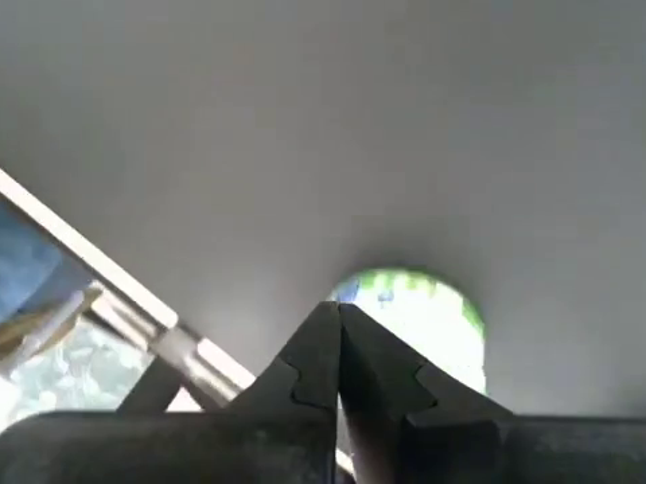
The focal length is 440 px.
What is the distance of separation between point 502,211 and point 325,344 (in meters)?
0.13

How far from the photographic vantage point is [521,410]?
25.3cm

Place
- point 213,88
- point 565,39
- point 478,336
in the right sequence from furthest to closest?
1. point 478,336
2. point 213,88
3. point 565,39

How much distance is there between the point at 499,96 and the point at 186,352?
27.0 cm

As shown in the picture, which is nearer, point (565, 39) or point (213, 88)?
point (565, 39)

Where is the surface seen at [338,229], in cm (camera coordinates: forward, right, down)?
(21.3, 0.7, -0.6)

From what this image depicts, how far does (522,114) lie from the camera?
0.16 meters

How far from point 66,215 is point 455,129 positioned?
246 millimetres

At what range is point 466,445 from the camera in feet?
0.14

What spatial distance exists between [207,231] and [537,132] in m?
0.17

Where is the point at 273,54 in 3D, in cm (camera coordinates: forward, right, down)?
(16.9, -1.9, -7.3)

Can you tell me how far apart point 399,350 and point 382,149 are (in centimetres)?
11.7

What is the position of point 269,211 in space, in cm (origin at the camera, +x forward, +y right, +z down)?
(22.0, -2.7, -1.5)

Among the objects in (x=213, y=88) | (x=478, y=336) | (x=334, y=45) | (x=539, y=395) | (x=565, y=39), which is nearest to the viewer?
(x=565, y=39)

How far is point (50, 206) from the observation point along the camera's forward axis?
27.7 centimetres

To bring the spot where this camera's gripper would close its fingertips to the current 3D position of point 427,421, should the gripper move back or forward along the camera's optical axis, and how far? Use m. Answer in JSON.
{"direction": "back", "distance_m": 0.053}

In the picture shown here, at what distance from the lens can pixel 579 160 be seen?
160mm

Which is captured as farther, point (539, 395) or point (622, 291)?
point (539, 395)

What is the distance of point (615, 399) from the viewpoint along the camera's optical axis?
0.738 feet

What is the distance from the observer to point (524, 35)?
0.14 m

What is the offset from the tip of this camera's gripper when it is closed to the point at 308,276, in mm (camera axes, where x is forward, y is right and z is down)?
(131, -12, 0)

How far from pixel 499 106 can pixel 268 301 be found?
16.7 centimetres

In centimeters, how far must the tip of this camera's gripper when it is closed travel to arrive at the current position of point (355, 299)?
9.9

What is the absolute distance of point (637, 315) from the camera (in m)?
0.19

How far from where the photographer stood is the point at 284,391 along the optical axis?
63mm

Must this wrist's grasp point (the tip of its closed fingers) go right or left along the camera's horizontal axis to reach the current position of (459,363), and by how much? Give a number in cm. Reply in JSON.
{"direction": "right", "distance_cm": 5.4}

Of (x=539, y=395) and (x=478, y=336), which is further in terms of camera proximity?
(x=539, y=395)
